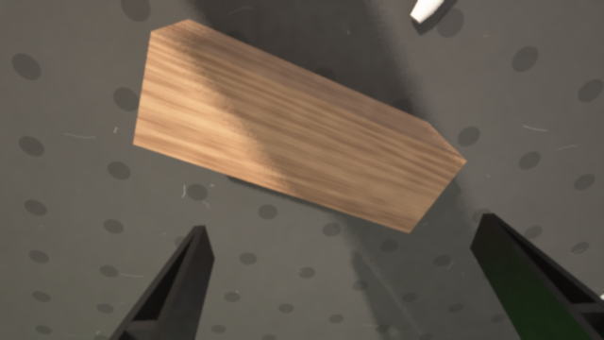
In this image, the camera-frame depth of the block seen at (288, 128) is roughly 13.3 cm.
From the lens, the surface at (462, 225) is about 23.2 cm away.
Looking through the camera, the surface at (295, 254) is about 24.2 cm away.
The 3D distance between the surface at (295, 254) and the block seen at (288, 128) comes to 13.8 cm.
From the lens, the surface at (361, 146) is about 13.9 cm away.
